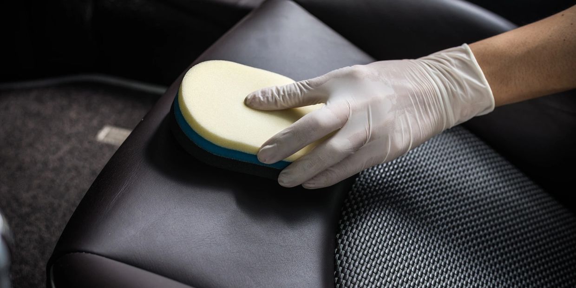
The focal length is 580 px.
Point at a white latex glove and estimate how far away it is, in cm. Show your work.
Pixel: (372, 113)
Endpoints: (260, 149), (485, 78)
Span in the image = sqrt((485 - 260)^2 + (149 - 78)^2) = 236 px
True span ≈ 21.6 cm
Depth = focal length * true span / span in the image = 580 * 21.6 / 236 = 53.1 cm
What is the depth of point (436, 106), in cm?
57.3
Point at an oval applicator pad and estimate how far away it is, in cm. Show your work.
Pixel: (230, 117)
Endpoints: (180, 85), (297, 158)
Span in the image = sqrt((297 - 180)^2 + (158 - 85)^2) = 138 px
True span ≈ 11.6 cm
Depth = focal length * true span / span in the image = 580 * 11.6 / 138 = 48.8 cm
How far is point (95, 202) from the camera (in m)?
0.460
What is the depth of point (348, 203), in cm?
52.3
